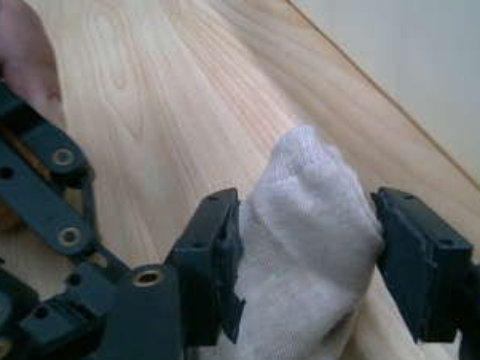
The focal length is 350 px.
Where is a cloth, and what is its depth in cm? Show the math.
Pixel: (310, 230)
Edge pixels: (244, 251), (365, 292)
Size in pixels = √((365 - 244)² + (292 - 251)²) = 128 px
Physical size ≈ 3.2 cm
Distance from the camera = focal length · physical size / size in pixels = 350 · 3.2 / 128 = 8.8 cm
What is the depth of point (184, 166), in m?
0.170
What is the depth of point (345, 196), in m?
0.080
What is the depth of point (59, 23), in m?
0.275
